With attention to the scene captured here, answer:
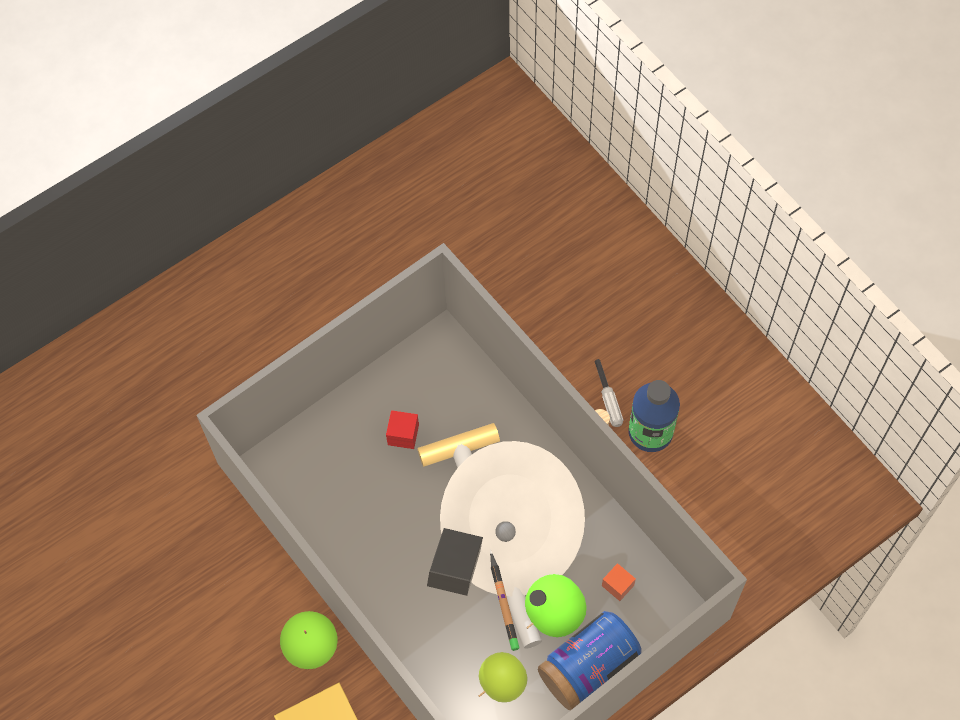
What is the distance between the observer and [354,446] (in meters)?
2.244

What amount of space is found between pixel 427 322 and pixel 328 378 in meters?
0.174

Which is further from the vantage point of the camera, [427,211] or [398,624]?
[427,211]

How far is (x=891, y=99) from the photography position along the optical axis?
3.204m

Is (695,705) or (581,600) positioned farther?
(695,705)

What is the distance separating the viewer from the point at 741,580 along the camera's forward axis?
1.980m

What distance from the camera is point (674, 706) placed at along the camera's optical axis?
270.3 centimetres

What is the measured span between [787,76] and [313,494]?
150.9 cm

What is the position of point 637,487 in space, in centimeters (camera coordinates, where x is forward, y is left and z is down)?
(208.8, -20.1, 16.3)

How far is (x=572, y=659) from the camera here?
203.7 centimetres

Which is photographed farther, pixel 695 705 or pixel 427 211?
pixel 695 705

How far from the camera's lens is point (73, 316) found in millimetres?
2310

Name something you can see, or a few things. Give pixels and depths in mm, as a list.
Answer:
- screwdriver [609,398]: 2253 mm
- pen [504,604]: 2089 mm

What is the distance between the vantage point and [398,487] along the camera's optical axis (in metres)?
2.217

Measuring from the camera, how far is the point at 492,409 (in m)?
2.264

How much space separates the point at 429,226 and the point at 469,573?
595 millimetres

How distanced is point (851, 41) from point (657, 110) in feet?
4.031

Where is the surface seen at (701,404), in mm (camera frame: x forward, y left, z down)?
(2265, -307, 62)
